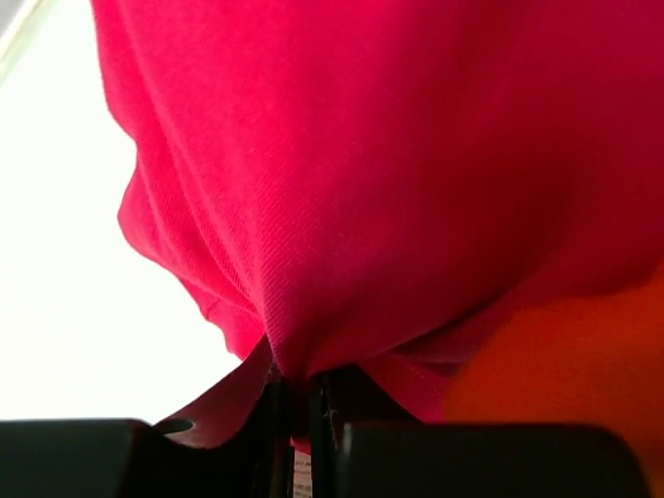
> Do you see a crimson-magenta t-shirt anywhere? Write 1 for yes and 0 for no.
1
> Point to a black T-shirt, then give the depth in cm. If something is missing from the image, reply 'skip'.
skip
